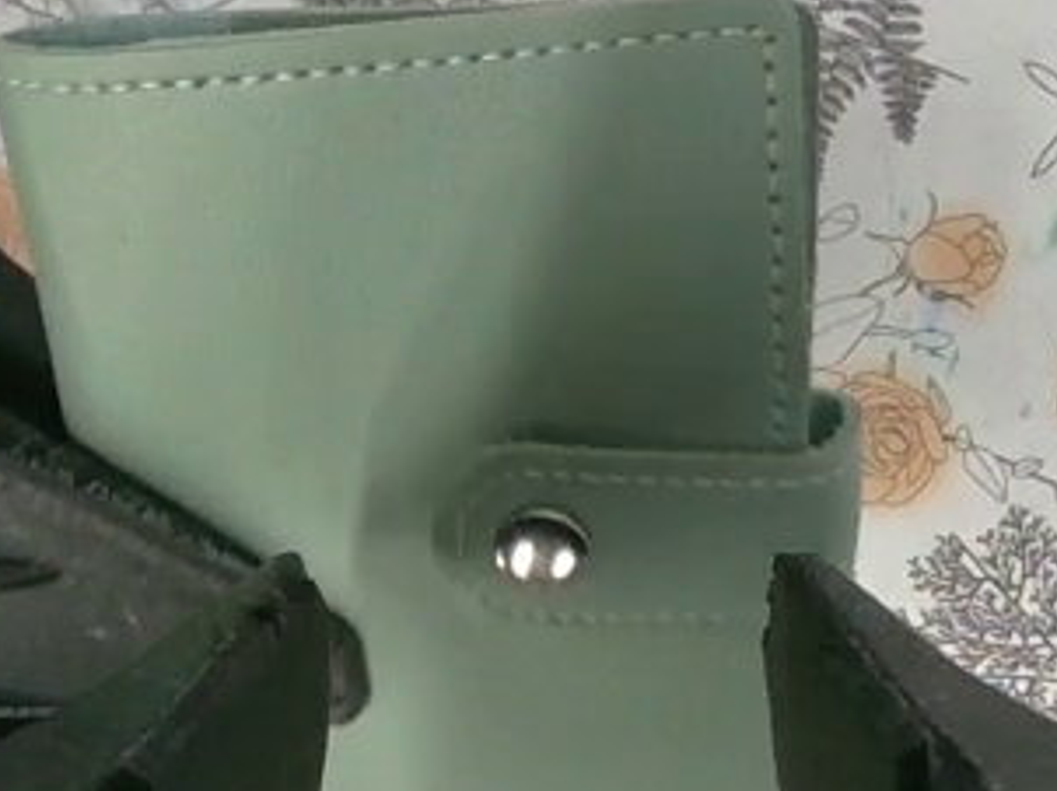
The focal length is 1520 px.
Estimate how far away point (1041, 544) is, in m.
0.29
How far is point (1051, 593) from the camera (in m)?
0.29
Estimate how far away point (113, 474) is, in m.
0.16
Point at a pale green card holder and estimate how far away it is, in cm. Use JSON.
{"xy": [421, 232], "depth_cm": 13.9}
